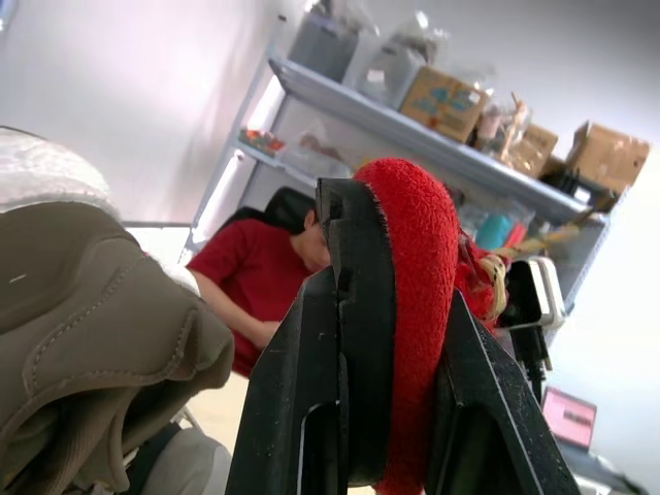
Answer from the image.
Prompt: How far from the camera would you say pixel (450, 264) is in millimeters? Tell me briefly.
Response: Roughly 69 mm from the viewpoint.

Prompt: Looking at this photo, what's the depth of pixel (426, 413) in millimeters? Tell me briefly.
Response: Roughly 65 mm.

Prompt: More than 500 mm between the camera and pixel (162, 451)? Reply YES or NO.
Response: NO

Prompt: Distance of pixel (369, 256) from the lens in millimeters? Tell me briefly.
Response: Around 69 mm.

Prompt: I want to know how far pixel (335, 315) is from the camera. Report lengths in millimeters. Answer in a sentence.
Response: The camera is 73 mm from pixel (335, 315).

